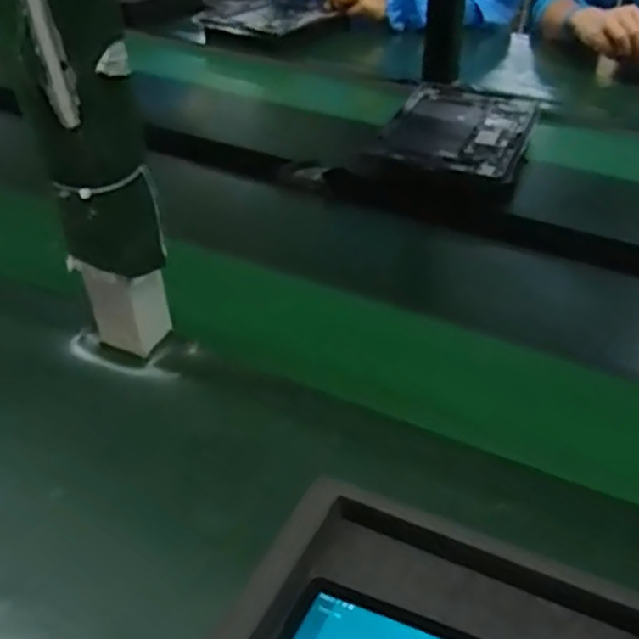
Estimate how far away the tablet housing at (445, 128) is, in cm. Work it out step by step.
Edges: (386, 124), (525, 153)
True span ≈ 18.0 cm
Span in the image = √((525 − 386)² + (153 − 124)²) = 142 px
Focal length ≈ 680 px
Depth = focal length × true span / span in the image = 680 × 18.0 / 142 = 86.2 cm
